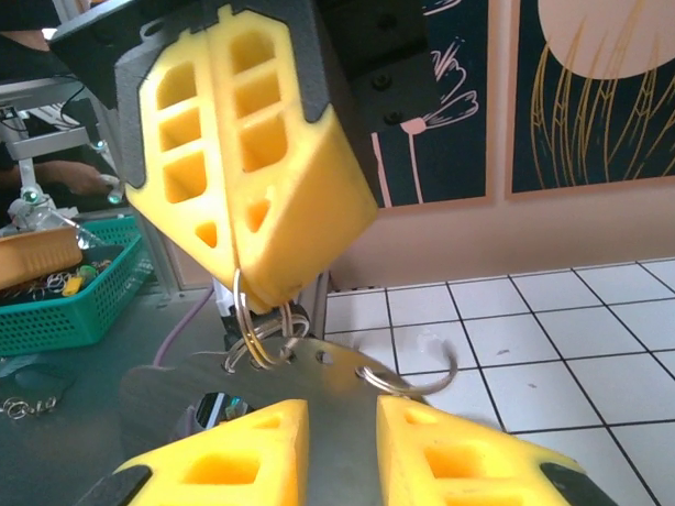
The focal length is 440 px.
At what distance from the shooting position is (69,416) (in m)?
0.550

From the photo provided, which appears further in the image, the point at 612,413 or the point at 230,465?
the point at 612,413

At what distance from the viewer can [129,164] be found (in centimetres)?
10.0

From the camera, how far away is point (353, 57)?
0.136 metres

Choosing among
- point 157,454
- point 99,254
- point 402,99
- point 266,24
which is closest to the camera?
point 157,454

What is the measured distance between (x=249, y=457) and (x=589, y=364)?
551 mm

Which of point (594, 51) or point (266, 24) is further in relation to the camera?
point (594, 51)

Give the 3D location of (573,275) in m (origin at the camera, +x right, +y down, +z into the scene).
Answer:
(0.371, 0.036, 0.683)

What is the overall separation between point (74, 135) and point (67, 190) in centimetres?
67.1

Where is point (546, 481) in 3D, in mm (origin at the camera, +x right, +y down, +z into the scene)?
(29, 31, 58)

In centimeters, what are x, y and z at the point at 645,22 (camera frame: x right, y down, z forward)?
(43.3, -32.4, 61.5)

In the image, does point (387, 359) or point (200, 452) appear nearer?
point (200, 452)

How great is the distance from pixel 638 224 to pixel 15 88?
104.7cm

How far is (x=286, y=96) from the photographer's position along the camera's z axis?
90mm

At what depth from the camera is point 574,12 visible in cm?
61.2

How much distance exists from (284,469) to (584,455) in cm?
45.3

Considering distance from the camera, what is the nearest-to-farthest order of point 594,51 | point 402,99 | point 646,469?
point 402,99
point 646,469
point 594,51

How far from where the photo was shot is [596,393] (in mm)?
473

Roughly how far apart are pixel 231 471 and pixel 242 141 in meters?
0.063

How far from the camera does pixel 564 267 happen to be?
773 millimetres

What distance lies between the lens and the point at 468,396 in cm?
49.4

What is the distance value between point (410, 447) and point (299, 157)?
5.6 centimetres

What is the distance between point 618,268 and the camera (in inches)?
26.80
